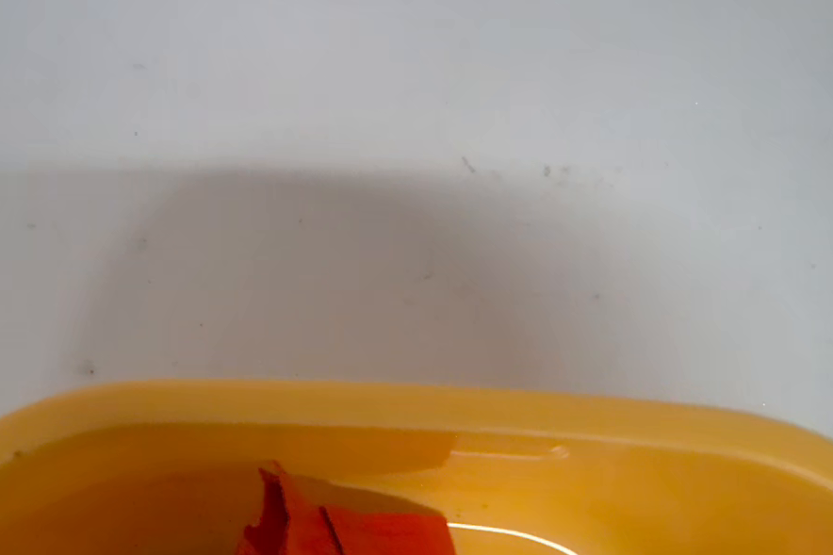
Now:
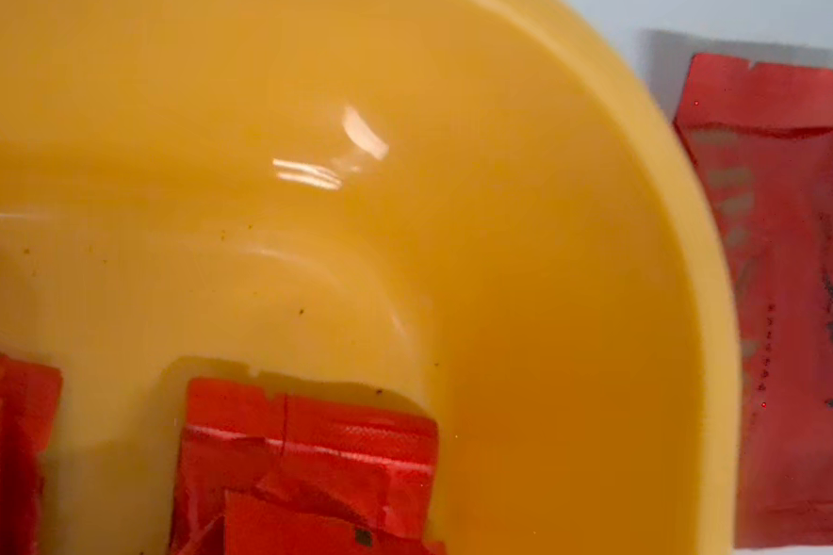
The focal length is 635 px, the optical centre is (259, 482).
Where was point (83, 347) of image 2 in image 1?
out of view
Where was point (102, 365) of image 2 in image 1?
out of view
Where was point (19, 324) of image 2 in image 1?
out of view
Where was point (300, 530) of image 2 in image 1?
out of view
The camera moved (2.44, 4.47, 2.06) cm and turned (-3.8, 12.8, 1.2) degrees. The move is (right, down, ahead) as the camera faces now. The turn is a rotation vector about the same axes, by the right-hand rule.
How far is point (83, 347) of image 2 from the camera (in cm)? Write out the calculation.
Same point in image 1: out of view, so can't triangulate
Estimated depth ≈ 12.5 cm
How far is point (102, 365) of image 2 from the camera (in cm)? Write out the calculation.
Same point in image 1: out of view, so can't triangulate
Estimated depth ≈ 12.6 cm
